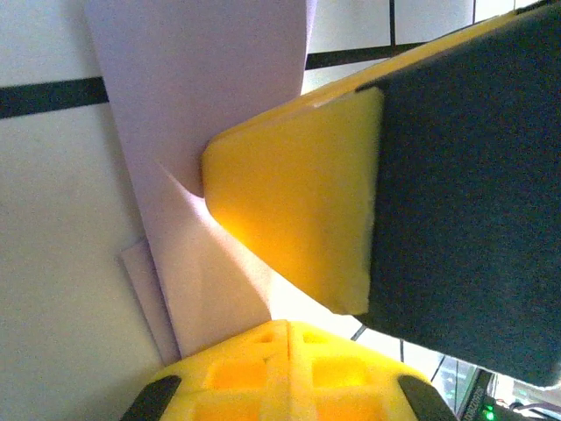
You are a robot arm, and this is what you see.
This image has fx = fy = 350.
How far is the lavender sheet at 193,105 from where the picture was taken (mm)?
68
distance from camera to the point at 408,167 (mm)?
43
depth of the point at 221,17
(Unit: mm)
70
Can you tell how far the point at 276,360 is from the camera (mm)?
70
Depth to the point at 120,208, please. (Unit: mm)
61
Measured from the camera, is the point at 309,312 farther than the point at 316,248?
Yes
